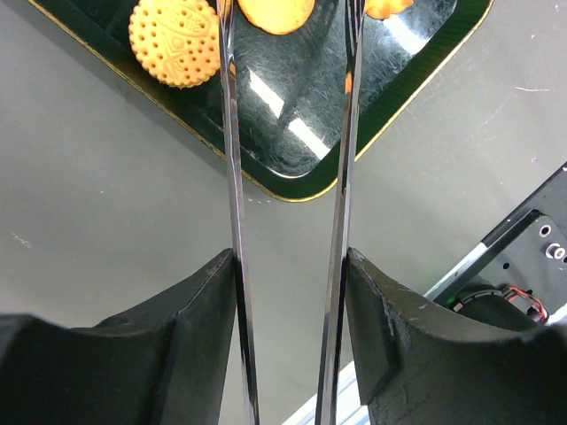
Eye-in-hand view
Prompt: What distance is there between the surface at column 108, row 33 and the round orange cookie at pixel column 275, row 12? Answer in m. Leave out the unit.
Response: 0.089

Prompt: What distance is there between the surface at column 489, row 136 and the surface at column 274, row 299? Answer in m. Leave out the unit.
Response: 0.196

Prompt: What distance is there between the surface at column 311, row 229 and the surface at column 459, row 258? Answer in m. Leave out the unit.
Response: 0.129

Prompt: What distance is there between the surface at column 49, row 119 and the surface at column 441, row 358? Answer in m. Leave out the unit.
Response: 0.226

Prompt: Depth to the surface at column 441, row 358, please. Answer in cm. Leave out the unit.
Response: 5.0

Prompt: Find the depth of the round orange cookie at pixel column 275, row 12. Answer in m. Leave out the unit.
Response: 0.182

